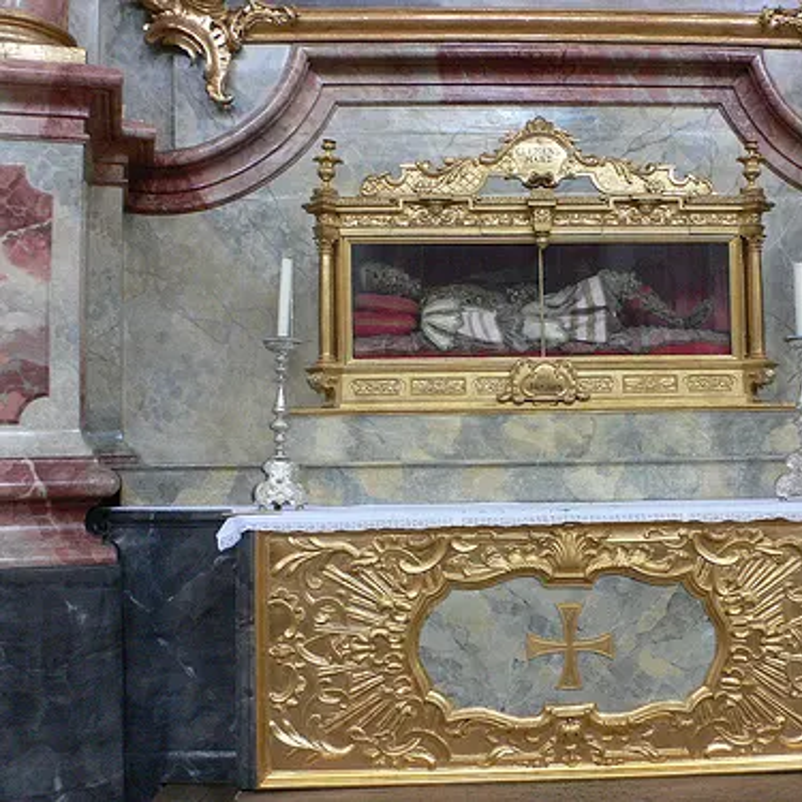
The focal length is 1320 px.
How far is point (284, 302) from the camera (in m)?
4.695
